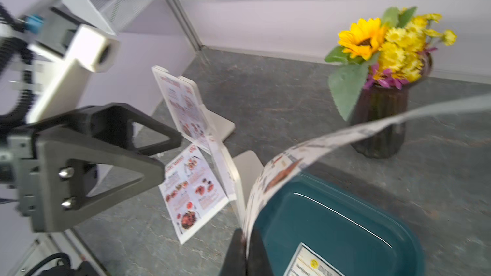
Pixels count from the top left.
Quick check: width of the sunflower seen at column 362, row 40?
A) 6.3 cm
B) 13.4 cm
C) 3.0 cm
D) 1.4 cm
A)
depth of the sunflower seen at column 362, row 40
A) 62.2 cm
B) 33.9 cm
B)
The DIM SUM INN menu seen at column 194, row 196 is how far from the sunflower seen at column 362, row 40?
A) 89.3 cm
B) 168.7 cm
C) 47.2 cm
C)
